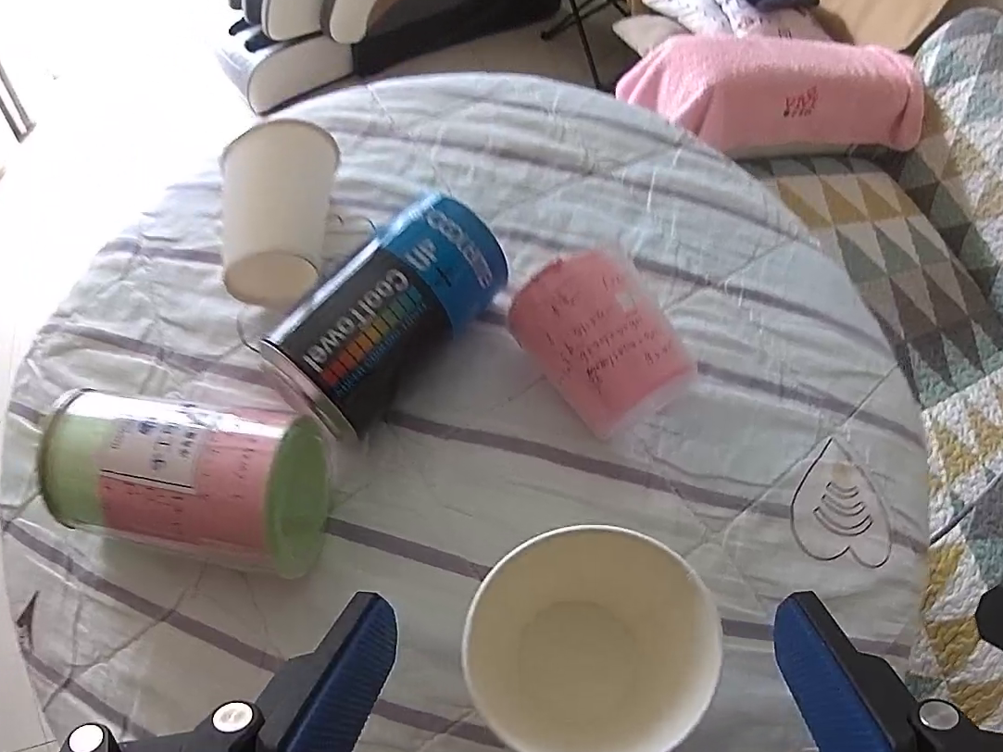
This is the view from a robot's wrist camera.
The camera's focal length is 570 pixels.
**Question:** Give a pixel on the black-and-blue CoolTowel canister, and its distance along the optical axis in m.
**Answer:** 390,313, 0.222 m

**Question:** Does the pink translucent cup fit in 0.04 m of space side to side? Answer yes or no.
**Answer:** No

